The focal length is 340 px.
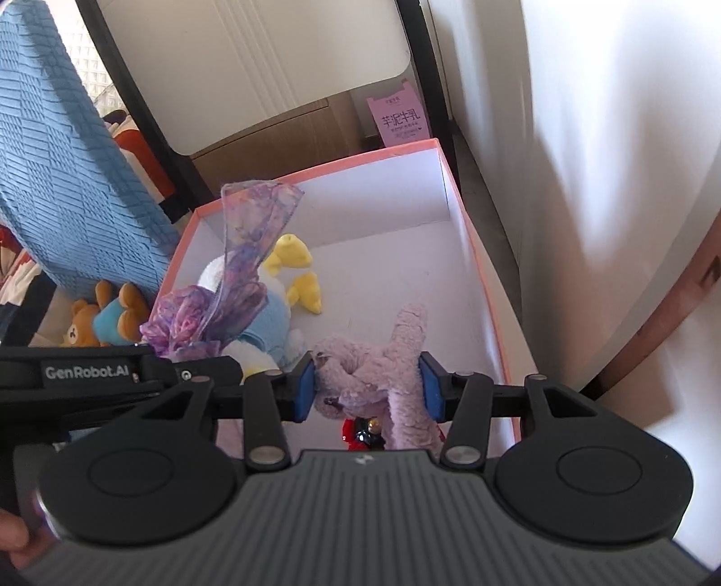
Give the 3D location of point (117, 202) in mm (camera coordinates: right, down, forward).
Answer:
(-260, -87, 267)

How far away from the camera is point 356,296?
0.334m

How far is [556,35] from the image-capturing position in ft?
0.607

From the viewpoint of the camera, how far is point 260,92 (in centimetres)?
29.3

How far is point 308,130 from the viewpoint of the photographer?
0.672 meters

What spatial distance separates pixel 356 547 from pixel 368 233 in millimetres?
353

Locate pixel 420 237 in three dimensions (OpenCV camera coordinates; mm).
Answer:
(57, -52, 354)

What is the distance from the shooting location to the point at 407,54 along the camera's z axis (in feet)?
0.876

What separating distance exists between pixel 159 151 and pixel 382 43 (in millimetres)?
270

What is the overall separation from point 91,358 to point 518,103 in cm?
49.6

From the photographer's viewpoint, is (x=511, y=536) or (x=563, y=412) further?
(x=563, y=412)

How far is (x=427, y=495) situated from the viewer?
4.7 centimetres

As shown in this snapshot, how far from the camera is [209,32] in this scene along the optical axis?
0.774 ft

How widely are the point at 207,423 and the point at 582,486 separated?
0.277 feet

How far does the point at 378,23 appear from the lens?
0.792 ft

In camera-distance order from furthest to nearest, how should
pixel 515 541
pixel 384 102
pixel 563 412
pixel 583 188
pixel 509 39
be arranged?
pixel 384 102
pixel 509 39
pixel 583 188
pixel 563 412
pixel 515 541

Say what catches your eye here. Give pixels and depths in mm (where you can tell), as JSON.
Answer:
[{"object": "mauve plush toy", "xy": [384, 360], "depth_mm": 121}, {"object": "teal shirt", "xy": [106, 318], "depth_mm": 374}, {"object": "scrunchie", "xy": [225, 287]}]

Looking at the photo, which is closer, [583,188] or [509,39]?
[583,188]
